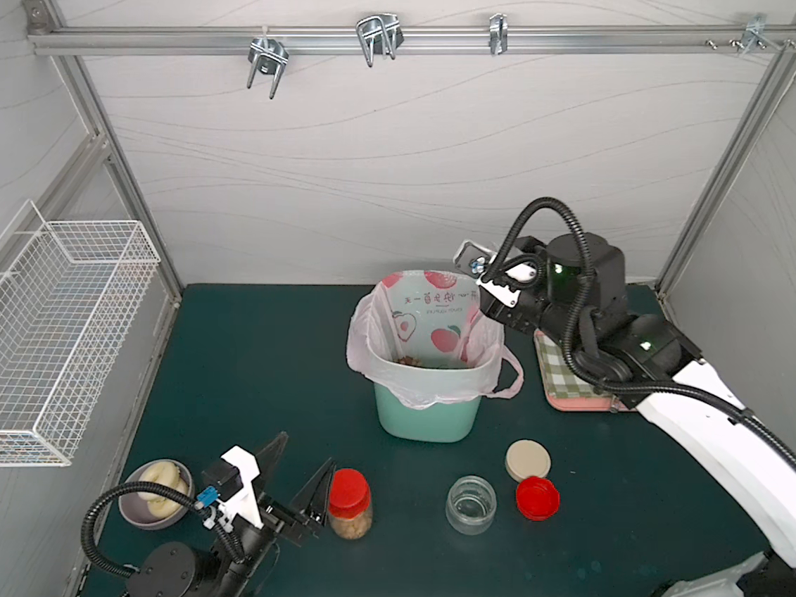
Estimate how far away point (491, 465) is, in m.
0.960
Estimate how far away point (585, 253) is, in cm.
46.1
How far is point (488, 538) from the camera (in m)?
0.861
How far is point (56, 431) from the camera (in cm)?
57.9
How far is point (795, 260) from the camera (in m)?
0.875
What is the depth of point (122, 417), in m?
1.046
